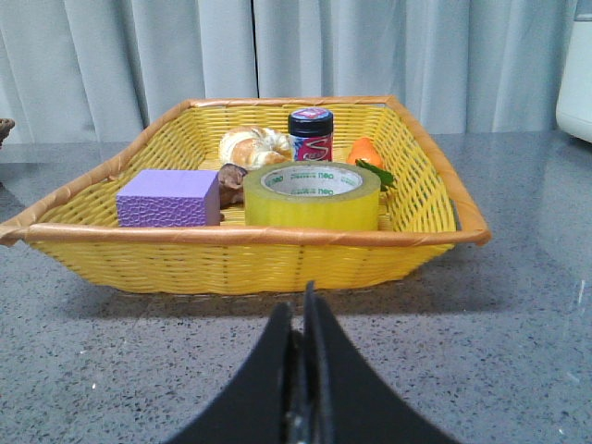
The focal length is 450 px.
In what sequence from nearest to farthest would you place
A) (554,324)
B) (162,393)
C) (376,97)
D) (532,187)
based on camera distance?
1. (162,393)
2. (554,324)
3. (532,187)
4. (376,97)

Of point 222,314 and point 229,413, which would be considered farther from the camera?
point 222,314

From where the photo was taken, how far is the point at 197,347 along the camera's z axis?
26.8cm

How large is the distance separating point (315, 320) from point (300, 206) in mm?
222

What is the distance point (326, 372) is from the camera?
0.262 ft

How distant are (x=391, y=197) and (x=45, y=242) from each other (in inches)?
11.55

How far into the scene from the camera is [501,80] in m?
0.71

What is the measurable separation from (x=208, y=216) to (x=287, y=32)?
46.8 cm

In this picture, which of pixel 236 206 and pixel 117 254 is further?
pixel 236 206

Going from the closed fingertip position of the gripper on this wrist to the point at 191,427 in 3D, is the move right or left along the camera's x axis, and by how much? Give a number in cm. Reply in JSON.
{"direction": "left", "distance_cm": 1.7}

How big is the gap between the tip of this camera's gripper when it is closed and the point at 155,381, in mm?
159

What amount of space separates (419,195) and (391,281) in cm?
8.2

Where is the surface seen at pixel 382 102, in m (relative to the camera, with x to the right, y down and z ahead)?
(0.117, -0.143, 0.597)

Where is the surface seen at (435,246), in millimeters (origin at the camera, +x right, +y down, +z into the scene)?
(83, 21, 267)

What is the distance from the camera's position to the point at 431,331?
0.27 metres

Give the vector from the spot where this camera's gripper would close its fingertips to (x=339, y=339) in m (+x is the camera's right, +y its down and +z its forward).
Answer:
(0.006, -0.006, -0.025)

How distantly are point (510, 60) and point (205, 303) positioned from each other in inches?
24.52

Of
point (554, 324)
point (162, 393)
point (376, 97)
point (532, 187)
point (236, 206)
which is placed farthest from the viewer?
point (376, 97)

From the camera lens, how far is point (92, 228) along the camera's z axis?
0.28 meters

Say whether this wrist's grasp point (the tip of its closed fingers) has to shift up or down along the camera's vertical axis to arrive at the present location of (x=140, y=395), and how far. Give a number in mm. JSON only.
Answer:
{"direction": "down", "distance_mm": 62}

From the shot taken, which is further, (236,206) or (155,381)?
(236,206)

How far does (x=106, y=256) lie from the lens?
0.29 m

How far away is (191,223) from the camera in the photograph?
31.9 cm

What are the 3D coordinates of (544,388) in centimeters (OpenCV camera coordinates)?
(12.5, 8.8, 22.9)

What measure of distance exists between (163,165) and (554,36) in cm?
60.4

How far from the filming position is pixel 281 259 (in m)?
0.28

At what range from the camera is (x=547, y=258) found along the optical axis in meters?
0.35
